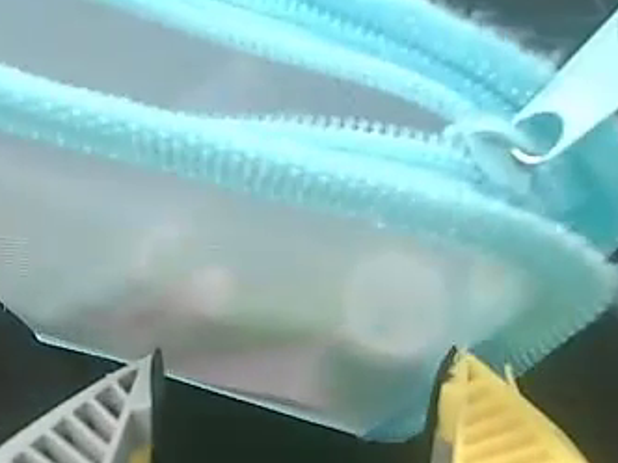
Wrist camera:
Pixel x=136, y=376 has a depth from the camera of 12.7 cm.
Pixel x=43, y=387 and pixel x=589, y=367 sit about 19.8 cm from each other.
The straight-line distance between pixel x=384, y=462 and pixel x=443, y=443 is 17.1 cm.
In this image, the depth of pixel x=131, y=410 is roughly 11.6 cm.
